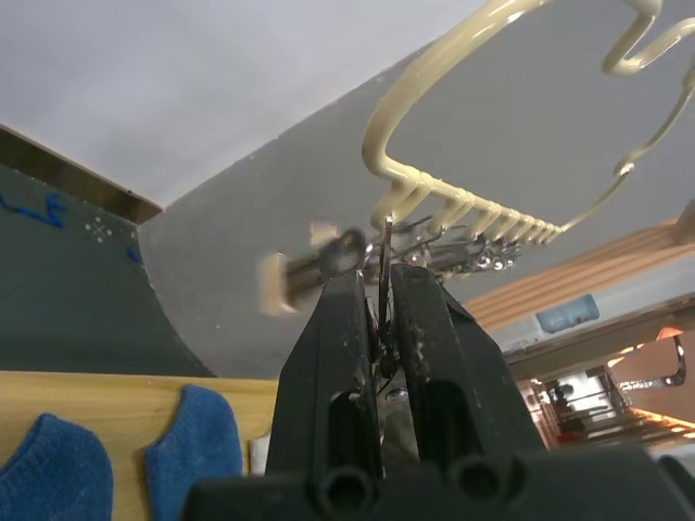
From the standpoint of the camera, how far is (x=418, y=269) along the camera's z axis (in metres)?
0.090

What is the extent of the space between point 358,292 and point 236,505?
0.154 feet

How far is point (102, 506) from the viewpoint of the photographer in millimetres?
238

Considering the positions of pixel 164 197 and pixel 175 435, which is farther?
pixel 164 197

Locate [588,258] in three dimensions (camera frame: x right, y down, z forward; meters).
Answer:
(0.283, 0.000, 0.500)

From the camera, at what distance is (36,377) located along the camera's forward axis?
0.235 metres

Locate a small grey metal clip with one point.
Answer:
[382, 252]

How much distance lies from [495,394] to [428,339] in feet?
0.042

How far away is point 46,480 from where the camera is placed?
8.53 inches

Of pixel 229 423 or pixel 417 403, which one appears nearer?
pixel 417 403

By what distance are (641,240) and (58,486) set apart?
56.7 centimetres

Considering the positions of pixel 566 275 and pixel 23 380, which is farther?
pixel 566 275

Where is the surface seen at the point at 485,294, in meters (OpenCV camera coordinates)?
(0.172, 0.045, 0.531)

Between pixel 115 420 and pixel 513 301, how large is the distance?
16.91 inches

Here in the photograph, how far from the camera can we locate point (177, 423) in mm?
306

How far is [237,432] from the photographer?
0.358 m

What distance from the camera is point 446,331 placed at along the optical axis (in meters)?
0.070

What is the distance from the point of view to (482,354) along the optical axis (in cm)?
6.9
